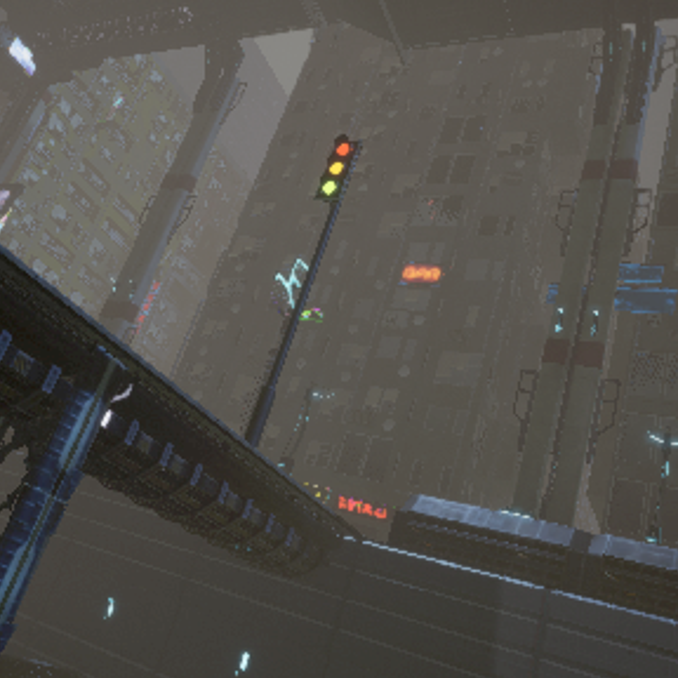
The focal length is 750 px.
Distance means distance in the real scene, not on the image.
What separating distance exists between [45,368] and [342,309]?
30.8 m

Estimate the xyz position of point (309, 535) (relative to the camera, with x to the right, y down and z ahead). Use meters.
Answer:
(-1.03, 6.13, 23.67)

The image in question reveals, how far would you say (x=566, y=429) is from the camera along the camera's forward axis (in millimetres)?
28868

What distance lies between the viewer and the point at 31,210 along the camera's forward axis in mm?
69741

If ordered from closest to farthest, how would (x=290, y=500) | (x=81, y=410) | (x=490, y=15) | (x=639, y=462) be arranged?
(x=81, y=410) → (x=290, y=500) → (x=639, y=462) → (x=490, y=15)

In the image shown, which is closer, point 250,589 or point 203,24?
point 250,589

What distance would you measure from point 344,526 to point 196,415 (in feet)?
28.9

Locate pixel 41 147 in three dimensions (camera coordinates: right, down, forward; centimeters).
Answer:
(-2823, -1806, 6837)

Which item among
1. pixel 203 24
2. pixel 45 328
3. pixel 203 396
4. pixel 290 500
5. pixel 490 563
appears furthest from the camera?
pixel 203 24

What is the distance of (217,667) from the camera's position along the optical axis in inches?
981

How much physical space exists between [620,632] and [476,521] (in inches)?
204

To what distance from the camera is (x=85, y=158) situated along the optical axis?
7530 cm

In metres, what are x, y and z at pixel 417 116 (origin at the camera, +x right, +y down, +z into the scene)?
(4.96, -14.68, 49.96)

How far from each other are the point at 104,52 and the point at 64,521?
3630 centimetres

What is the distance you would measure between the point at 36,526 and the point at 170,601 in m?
14.0

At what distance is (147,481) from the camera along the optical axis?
57.0 feet

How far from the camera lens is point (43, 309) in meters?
13.4

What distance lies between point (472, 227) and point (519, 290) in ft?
14.7

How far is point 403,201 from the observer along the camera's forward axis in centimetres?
4675

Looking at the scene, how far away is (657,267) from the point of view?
1265 inches

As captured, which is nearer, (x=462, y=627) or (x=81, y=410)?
(x=81, y=410)

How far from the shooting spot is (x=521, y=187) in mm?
43906

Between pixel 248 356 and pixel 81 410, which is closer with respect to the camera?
pixel 81 410
